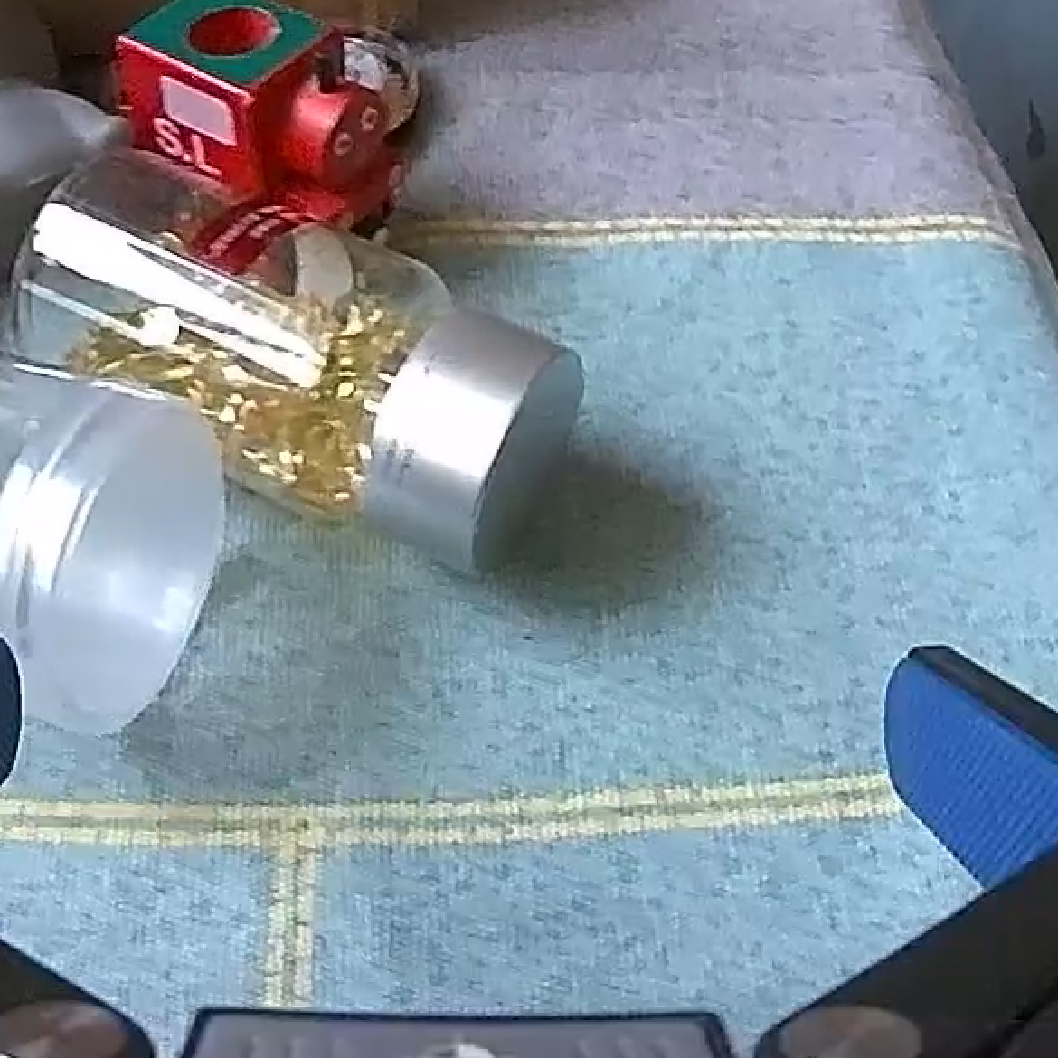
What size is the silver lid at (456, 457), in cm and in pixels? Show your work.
Real size ≈ 3.7 cm
Opposite edges: (415, 546), (518, 328)
Apparent size = √((518 - 415)² + (546 - 328)²) = 241 px
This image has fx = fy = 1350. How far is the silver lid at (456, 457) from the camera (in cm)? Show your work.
Depth = focal length × real size / apparent size = 1350 × 3.7 / 241 = 20.7 cm
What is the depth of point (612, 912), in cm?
18.3
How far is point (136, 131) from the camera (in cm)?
26.2
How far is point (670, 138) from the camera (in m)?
0.300
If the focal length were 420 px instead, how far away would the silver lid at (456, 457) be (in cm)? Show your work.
Depth = focal length × real size / apparent size = 420 × 3.7 / 241 = 6.4 cm
